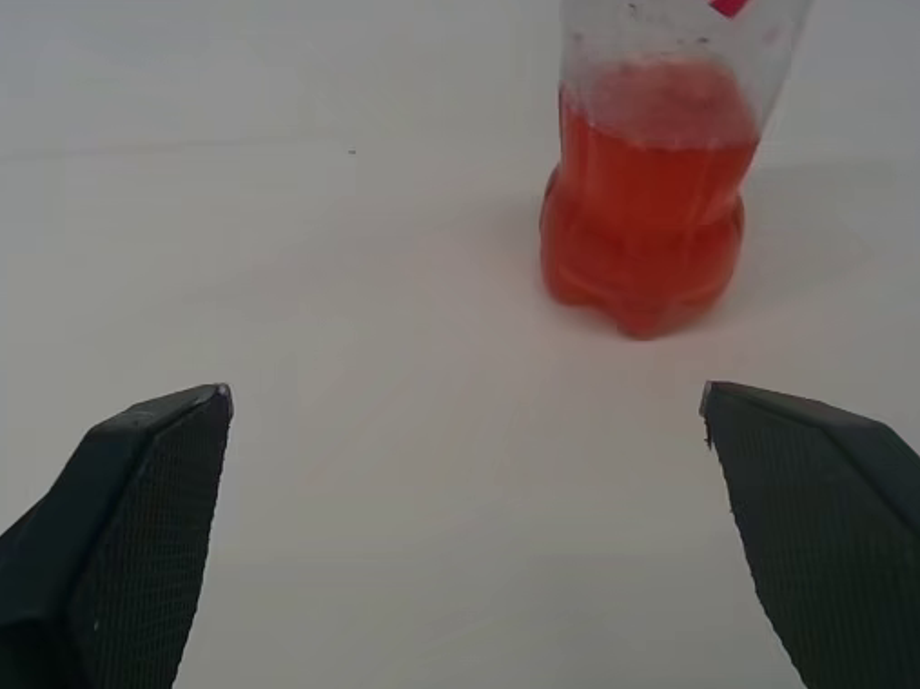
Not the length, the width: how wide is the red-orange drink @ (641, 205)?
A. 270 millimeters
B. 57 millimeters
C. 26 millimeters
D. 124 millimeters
B. 57 millimeters
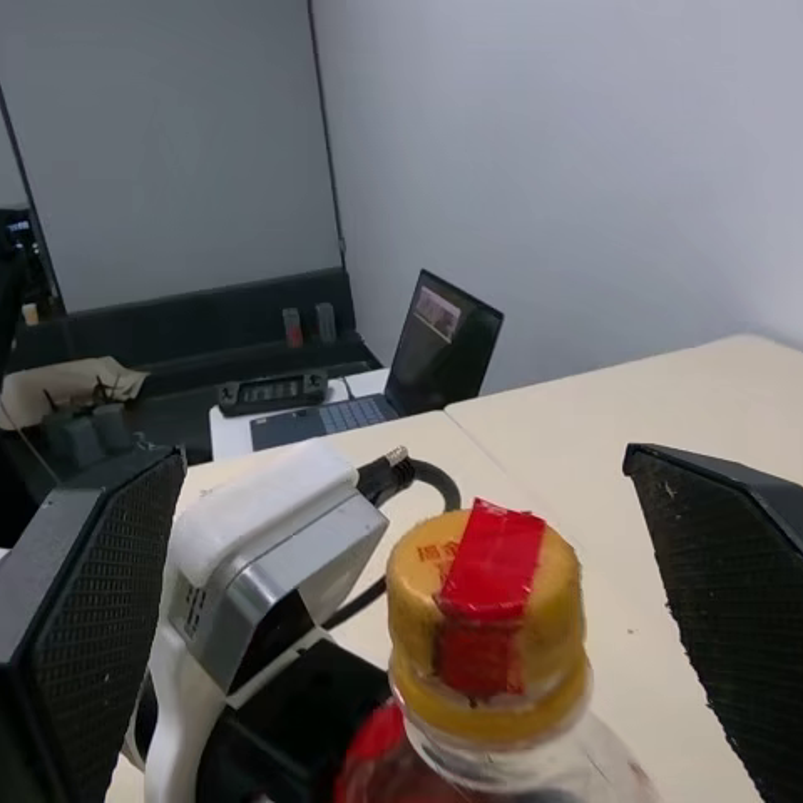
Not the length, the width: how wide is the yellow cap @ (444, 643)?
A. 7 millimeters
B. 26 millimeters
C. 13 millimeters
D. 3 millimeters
B. 26 millimeters
